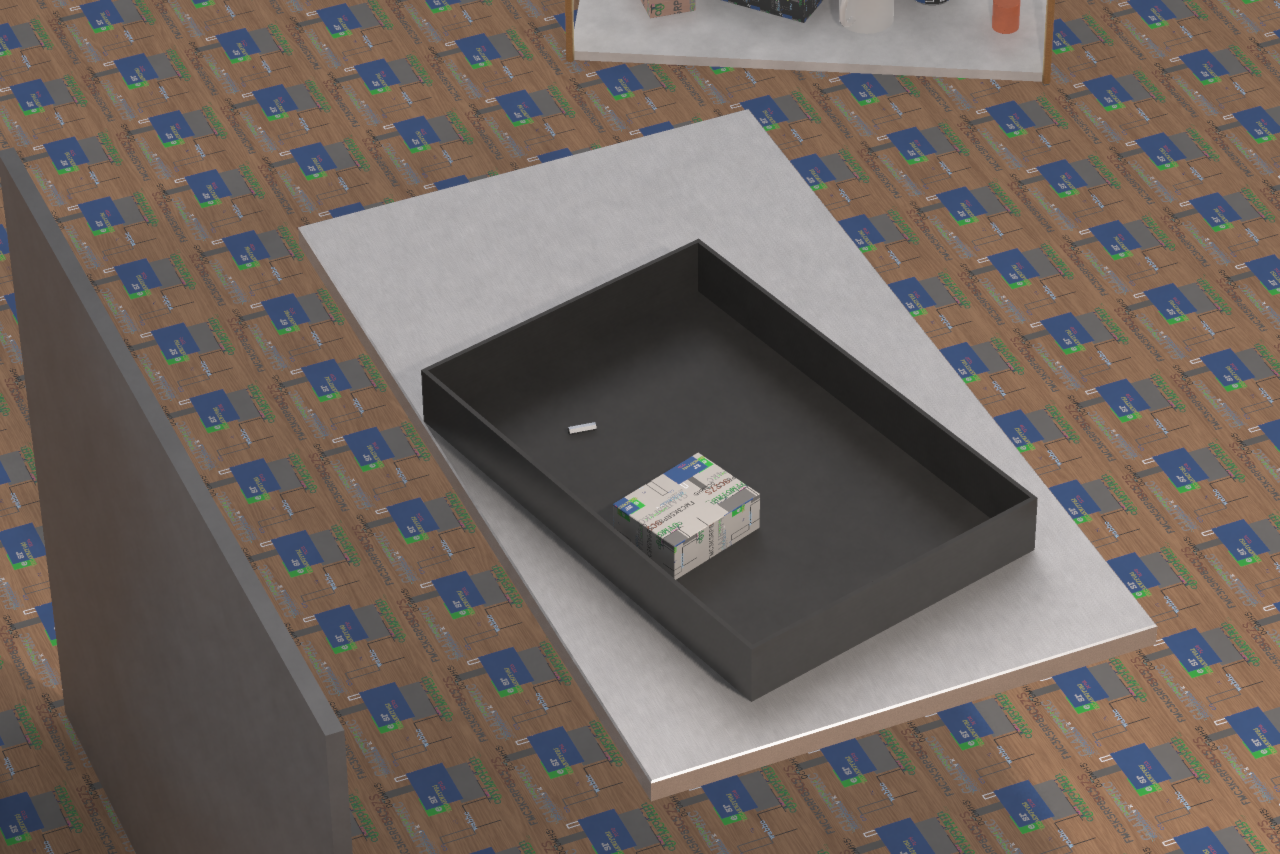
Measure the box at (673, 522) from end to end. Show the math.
Physical span ≈ 13.8 cm
Edges: (636, 546), (740, 482)
Span in the image = sqrt((740 - 636)^2 + (546 - 482)^2) = 122 px
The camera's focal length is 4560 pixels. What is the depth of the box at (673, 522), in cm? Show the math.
Distance = focal length * physical span / span in the image = 4560 * 13.8 / 122 = 515.8 cm
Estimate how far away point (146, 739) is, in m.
5.37
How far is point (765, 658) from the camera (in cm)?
481.5
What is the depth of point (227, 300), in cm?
648.8
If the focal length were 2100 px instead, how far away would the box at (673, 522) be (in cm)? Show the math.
Distance = focal length * physical span / span in the image = 2100 * 13.8 / 122 = 237.5 cm
